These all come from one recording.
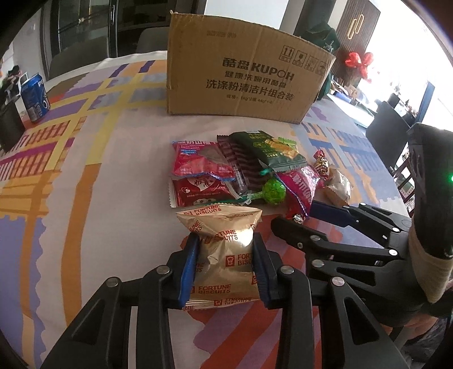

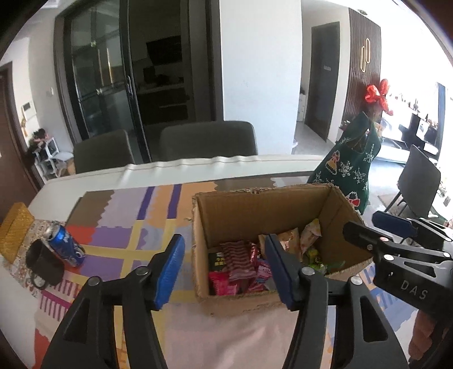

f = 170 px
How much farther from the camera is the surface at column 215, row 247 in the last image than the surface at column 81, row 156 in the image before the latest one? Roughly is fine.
17 centimetres.
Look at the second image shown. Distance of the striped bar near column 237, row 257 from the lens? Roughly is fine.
30 centimetres.
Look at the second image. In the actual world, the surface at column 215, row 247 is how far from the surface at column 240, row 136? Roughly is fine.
44 centimetres.
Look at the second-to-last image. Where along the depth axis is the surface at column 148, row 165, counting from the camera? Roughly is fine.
18 centimetres.
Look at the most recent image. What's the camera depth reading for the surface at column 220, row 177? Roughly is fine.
53 centimetres.
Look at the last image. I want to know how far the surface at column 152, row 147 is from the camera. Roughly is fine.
232 centimetres.
